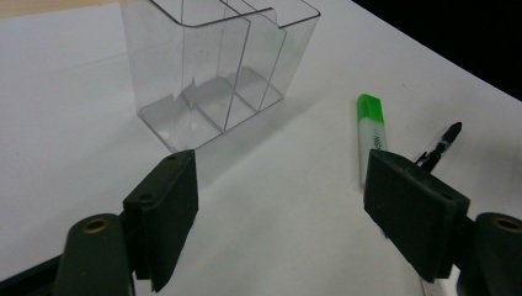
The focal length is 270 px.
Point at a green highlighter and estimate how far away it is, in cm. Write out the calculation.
Location: (372, 135)
Endpoints: (358, 140), (385, 139)
Size in pixels = sqrt((385 - 358)^2 + (140 - 139)^2) = 27 px
Physical size: about 2.4 cm
Depth = focal length * physical size / size in pixels = 270 * 2.4 / 27 = 24.0 cm
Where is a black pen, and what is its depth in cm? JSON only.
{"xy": [429, 159], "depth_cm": 25.1}
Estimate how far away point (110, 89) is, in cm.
21.8
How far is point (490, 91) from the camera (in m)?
0.398
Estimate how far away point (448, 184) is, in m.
0.250
